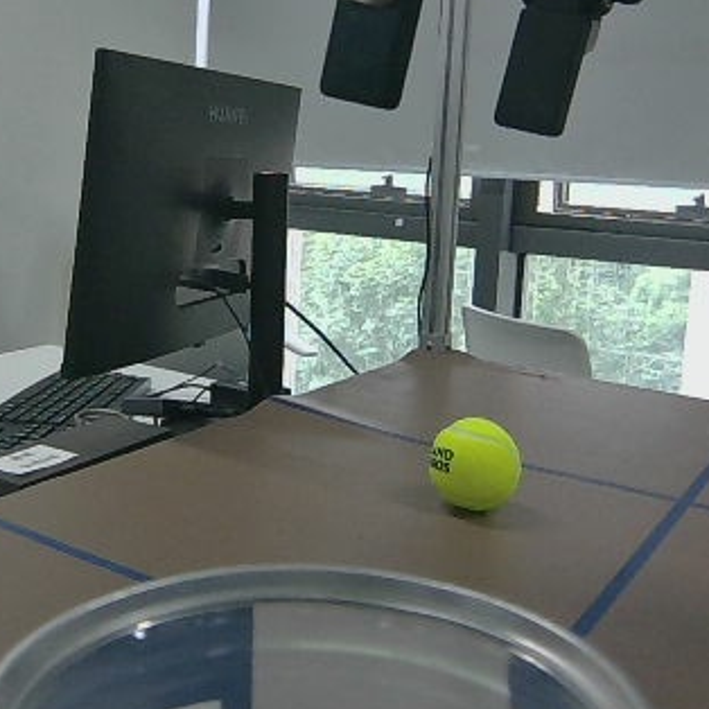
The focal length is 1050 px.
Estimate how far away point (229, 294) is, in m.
1.244
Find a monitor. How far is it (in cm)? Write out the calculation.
Position in the image: (190, 143)
Endpoints: (174, 350), (204, 69)
Span in the image = sqrt((204 - 174)**2 + (350 - 69)**2) = 283 px
Physical span ~ 31.2 cm
Depth = focal length * physical span / span in the image = 1050 * 31.2 / 283 = 115.8 cm
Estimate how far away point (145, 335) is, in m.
1.102
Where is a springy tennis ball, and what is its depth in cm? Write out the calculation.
Position in the image: (473, 457)
Endpoints: (475, 418), (475, 511)
Span in the image = 511 - 418 = 93 px
Physical span ~ 6.8 cm
Depth = focal length * physical span / span in the image = 1050 * 6.8 / 93 = 76.8 cm
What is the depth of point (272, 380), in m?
1.191
